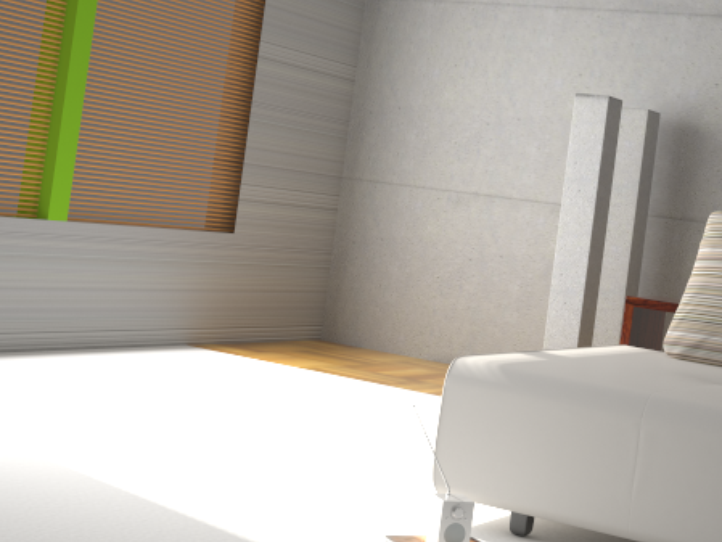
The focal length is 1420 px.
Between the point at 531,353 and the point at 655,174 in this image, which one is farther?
the point at 655,174

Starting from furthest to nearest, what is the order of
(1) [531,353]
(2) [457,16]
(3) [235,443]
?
(2) [457,16], (3) [235,443], (1) [531,353]

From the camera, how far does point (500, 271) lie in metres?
8.88

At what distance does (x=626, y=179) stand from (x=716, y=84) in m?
0.80

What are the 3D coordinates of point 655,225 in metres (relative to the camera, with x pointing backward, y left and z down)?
(-8.34, -1.75, -0.26)

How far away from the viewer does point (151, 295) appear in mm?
8097

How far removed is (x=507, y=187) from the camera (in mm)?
8867

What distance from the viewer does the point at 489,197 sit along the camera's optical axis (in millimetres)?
8935

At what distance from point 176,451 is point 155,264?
2.96 metres

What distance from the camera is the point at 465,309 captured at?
9.01 metres

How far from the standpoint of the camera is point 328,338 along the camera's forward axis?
9550mm

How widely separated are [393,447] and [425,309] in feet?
11.2

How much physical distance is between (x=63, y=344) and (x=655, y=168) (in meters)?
3.51

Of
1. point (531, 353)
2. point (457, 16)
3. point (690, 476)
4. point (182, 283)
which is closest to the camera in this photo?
point (690, 476)

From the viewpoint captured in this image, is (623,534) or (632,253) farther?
(632,253)

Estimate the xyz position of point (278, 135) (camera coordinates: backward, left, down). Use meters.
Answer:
(-8.87, 0.50, -0.84)

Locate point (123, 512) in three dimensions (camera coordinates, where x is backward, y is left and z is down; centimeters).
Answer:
(-425, 68, 69)

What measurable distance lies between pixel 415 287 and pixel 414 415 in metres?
2.54

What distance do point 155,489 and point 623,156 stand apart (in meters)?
4.31

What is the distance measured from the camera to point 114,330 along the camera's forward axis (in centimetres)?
788

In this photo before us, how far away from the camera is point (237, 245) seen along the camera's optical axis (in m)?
8.68

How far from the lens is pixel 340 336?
951cm

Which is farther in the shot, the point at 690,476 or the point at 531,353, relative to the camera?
the point at 531,353
